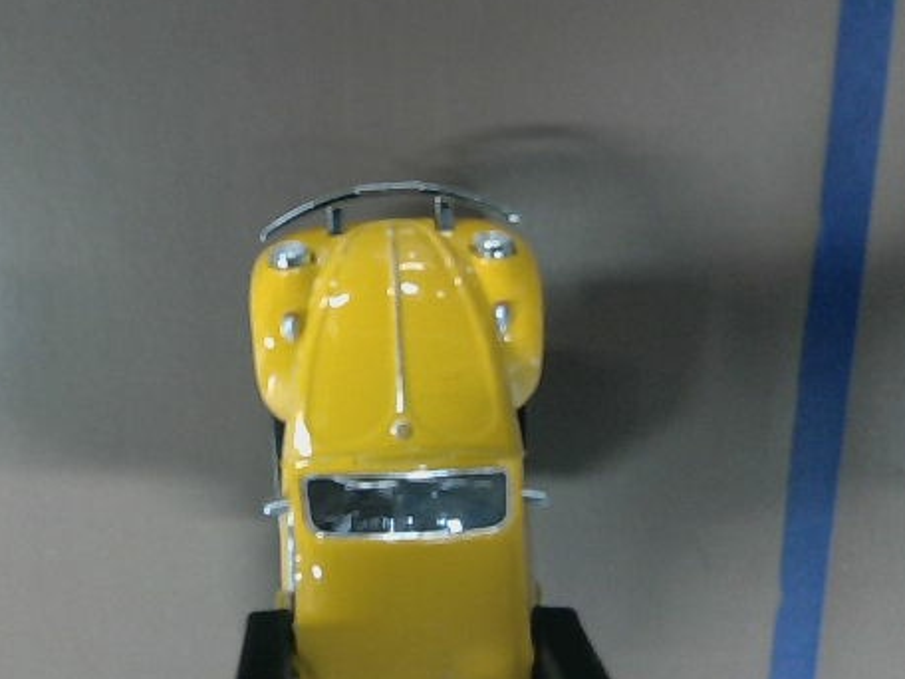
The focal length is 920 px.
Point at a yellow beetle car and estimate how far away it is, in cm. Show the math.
Location: (395, 326)
Opposite edges: (280, 498), (522, 498)
Size in pixels = 522 − 280 = 242 px
Physical size ≈ 3.7 cm
Distance from the camera = focal length × physical size ÷ size in pixels = 920 × 3.7 ÷ 242 = 14.1 cm
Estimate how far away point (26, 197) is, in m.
0.192
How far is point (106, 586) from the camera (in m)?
0.212
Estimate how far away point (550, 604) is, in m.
0.207
